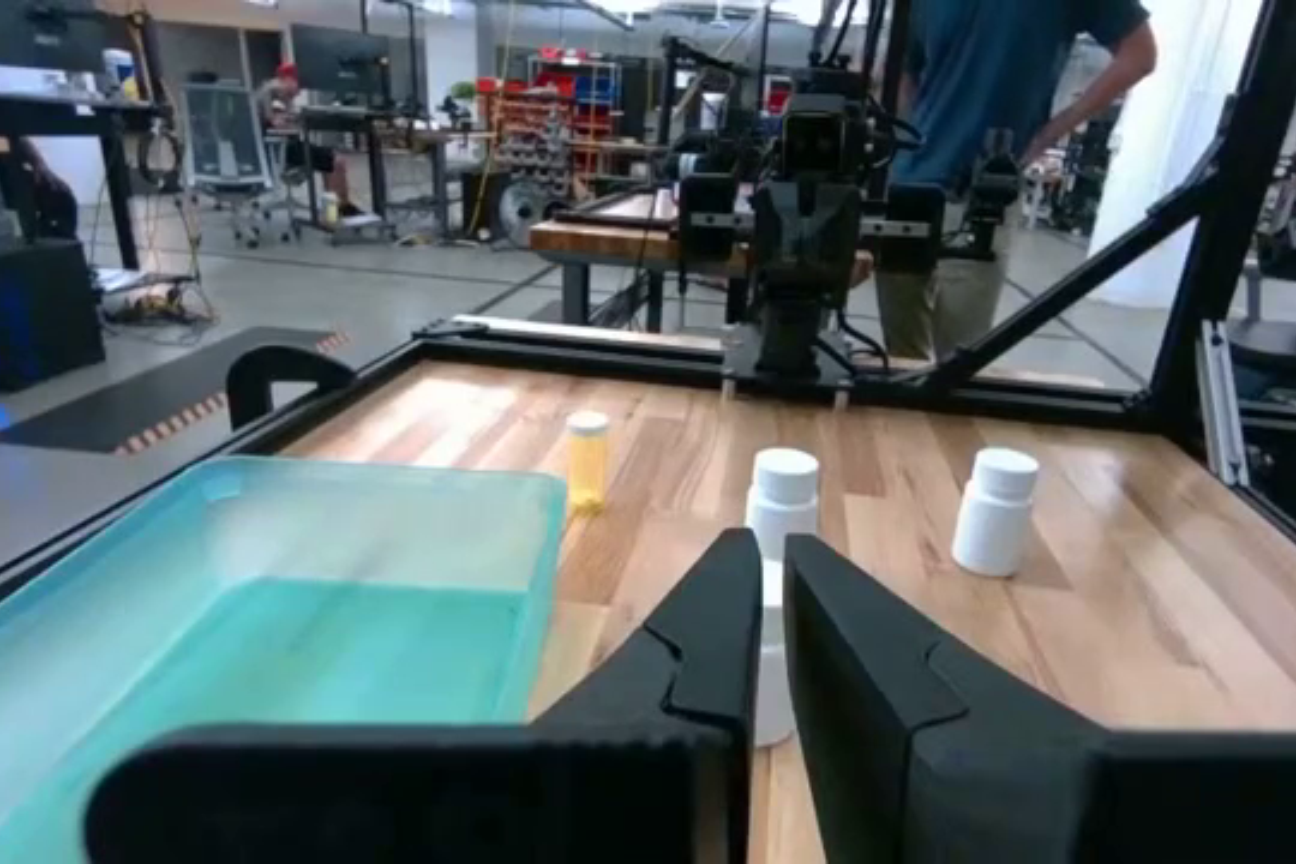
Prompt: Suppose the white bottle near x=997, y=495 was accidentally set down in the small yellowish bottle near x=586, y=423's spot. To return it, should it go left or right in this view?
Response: Right

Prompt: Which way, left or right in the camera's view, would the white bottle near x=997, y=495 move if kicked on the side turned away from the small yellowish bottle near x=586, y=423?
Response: Left

